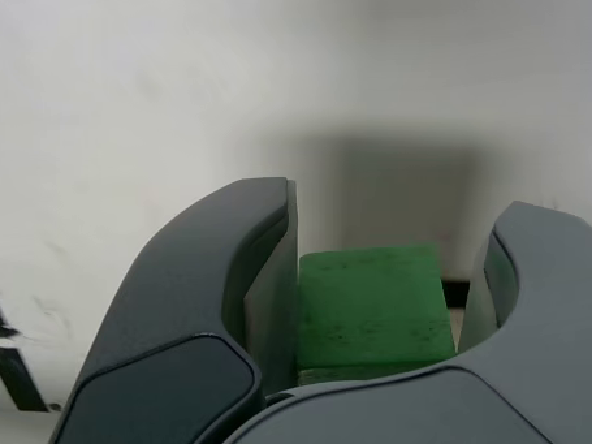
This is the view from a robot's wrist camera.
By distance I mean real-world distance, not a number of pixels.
pixel (189, 296) distance from pixel (588, 384)	58 mm
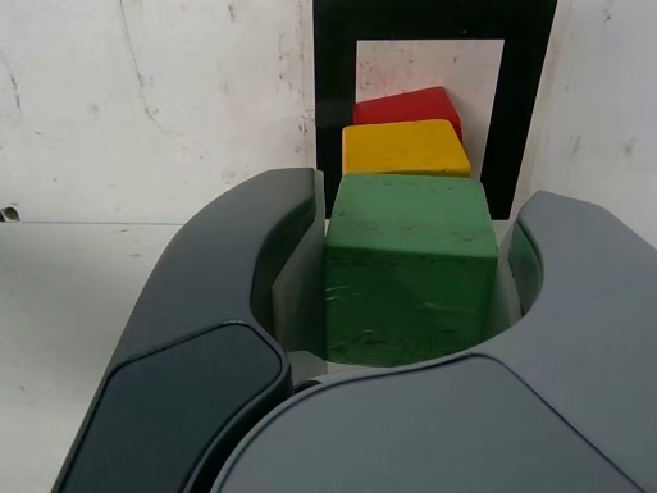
pixel (118, 398) distance from pixel (612, 351)	65 mm
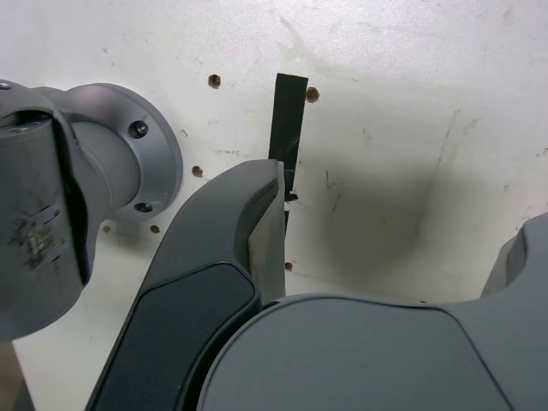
pixel (487, 219) distance from pixel (114, 168)	246 mm
